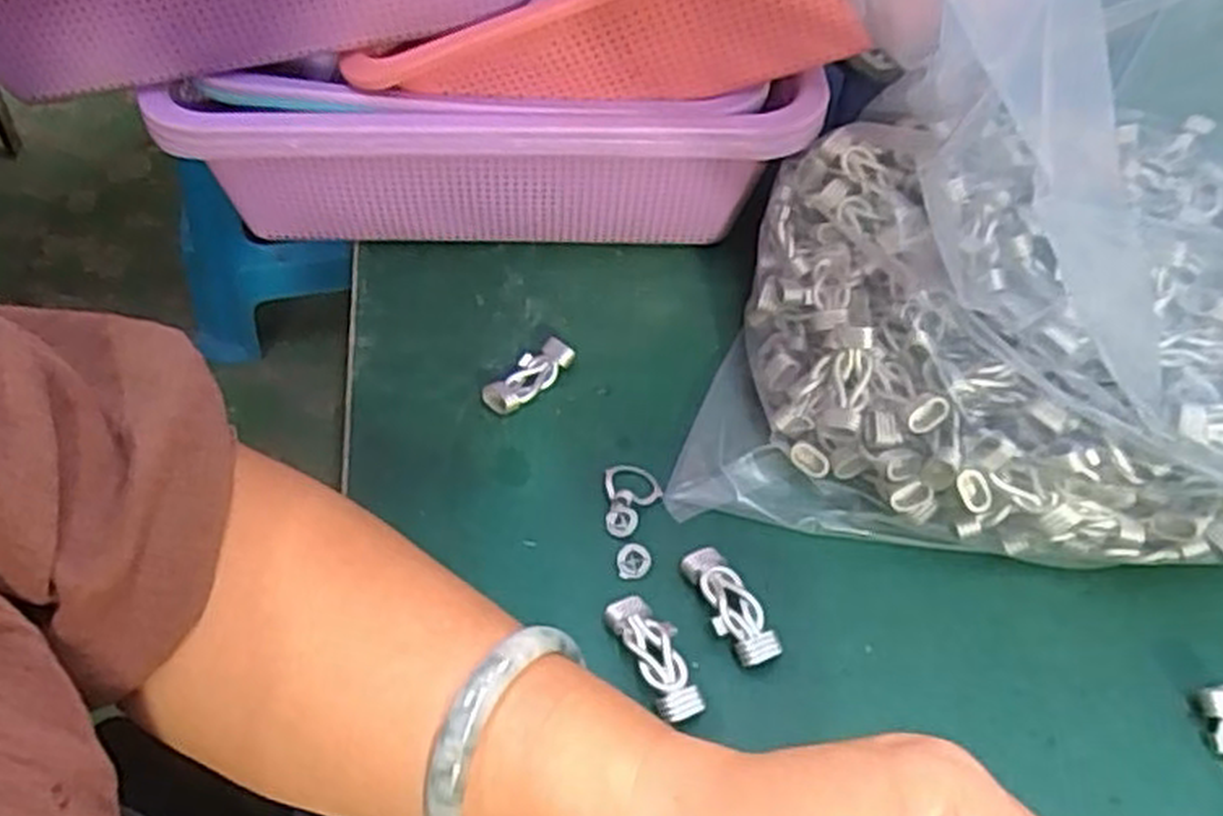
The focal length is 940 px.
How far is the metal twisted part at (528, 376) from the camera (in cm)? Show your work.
Edges: (489, 410), (566, 343)
Real span ~ 4.5 cm
Span in the image = sqrt((566 - 489)**2 + (410 - 343)**2) = 102 px
Distance = focal length * real span / span in the image = 940 * 4.5 / 102 = 41.5 cm
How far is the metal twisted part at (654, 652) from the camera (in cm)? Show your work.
Edges: (620, 598), (692, 720)
Real span ~ 4.8 cm
Span in the image = sqrt((692 - 620)**2 + (720 - 598)**2) = 142 px
Distance = focal length * real span / span in the image = 940 * 4.8 / 142 = 31.8 cm
